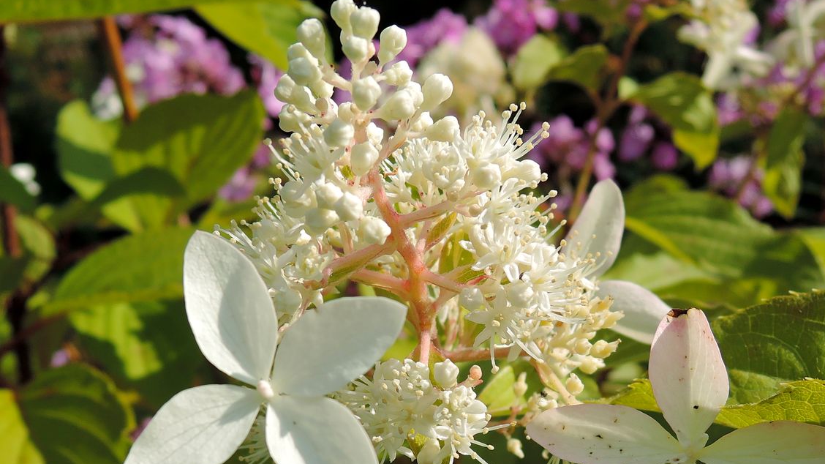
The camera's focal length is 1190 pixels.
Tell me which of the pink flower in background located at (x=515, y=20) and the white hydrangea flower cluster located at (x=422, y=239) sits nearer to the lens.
the white hydrangea flower cluster
